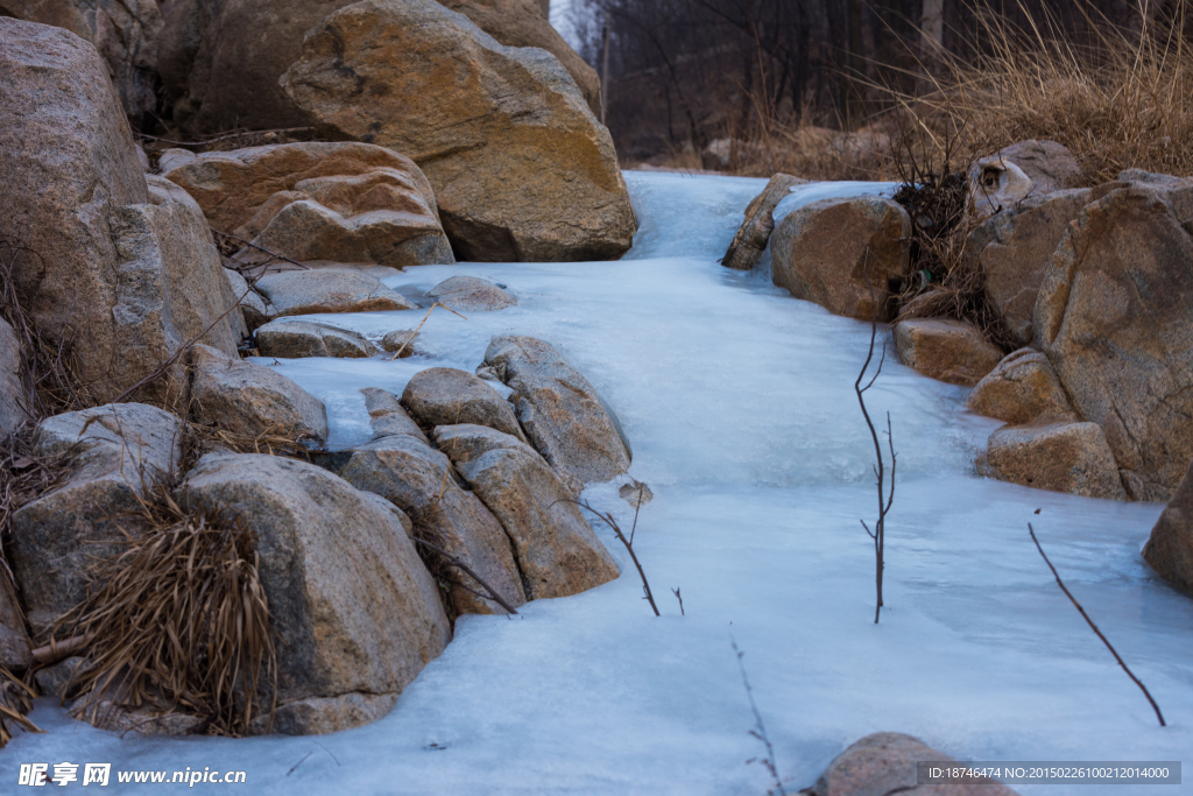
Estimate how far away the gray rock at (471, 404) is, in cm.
267.2
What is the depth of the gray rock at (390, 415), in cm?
250.8
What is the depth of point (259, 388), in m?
2.289
